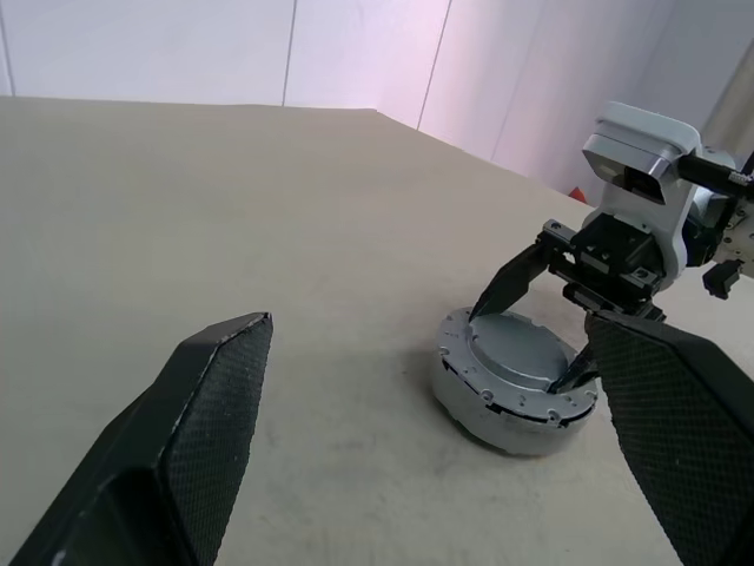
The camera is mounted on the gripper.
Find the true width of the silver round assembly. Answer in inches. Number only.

3.3

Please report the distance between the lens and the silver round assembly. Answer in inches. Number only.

9.7

